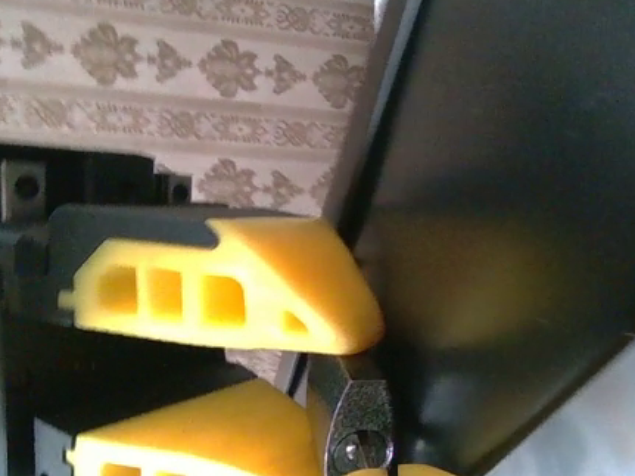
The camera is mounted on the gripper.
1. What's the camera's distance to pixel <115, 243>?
125 mm.
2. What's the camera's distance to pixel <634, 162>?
66 mm.
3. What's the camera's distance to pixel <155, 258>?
123 mm.
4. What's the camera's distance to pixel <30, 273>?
131 mm.
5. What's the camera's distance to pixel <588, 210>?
73 mm.
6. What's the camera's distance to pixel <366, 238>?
131 mm.
